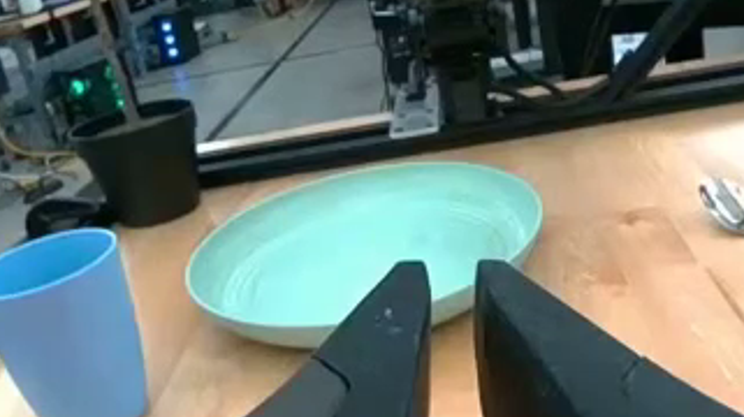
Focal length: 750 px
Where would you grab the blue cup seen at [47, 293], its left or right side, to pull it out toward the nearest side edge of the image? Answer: Left.
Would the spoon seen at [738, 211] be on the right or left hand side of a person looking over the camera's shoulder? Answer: Right.
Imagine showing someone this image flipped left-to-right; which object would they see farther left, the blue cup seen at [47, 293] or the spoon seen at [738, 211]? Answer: The spoon.
